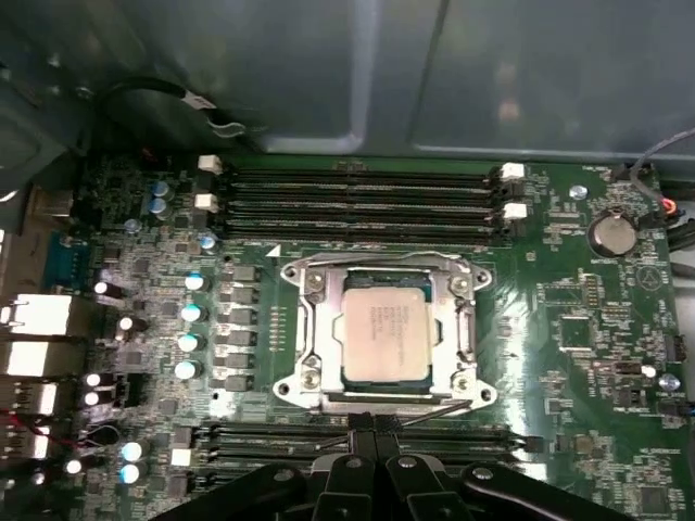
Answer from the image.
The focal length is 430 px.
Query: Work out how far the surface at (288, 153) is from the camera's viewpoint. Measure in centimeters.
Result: It's about 22.8 cm away.
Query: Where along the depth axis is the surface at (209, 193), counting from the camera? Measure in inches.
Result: The depth is 8.0 in.
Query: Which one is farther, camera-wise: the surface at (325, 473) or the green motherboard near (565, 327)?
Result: The green motherboard near (565, 327) is more distant.
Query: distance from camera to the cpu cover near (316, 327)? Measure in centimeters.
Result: The camera is 20.1 cm from the cpu cover near (316, 327).
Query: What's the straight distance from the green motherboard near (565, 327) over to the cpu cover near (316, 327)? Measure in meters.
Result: Somewhere around 0.120 m.
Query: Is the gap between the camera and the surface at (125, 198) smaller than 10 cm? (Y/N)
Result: N
